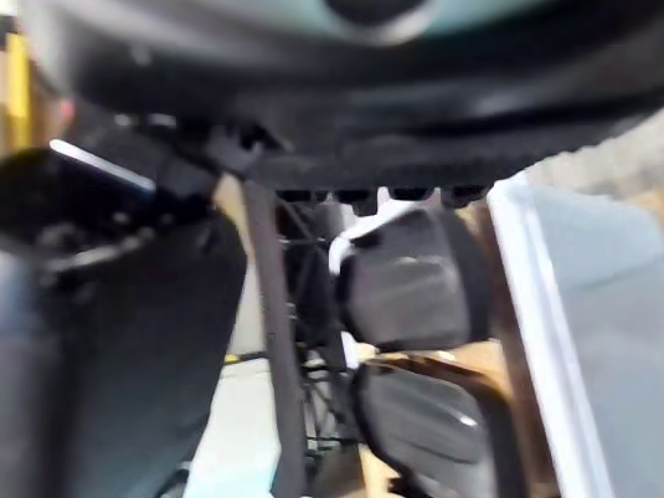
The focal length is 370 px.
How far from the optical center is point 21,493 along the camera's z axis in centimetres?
5.3

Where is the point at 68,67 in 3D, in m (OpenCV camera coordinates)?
(-0.030, -0.021, 0.045)

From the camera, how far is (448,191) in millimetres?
84

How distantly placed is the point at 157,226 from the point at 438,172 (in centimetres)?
4.6

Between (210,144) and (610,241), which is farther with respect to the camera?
(610,241)

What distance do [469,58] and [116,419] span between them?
0.07 m

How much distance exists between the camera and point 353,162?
6.1 cm

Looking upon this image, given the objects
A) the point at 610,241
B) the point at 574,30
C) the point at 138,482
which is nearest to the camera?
the point at 574,30

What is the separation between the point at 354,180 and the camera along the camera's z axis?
7.0 centimetres

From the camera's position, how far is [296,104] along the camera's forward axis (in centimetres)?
4.7

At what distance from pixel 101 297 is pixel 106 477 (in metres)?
0.04

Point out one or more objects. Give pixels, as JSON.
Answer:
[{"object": "housings", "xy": [416, 296]}]

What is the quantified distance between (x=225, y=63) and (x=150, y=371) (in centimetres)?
5.3

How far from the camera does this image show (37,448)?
53 millimetres

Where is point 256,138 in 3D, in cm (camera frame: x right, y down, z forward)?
(-1.1, -1.6, 5.5)

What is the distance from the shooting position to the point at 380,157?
5.9 centimetres

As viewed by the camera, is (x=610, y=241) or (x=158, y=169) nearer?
(x=158, y=169)

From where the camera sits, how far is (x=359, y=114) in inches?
1.94
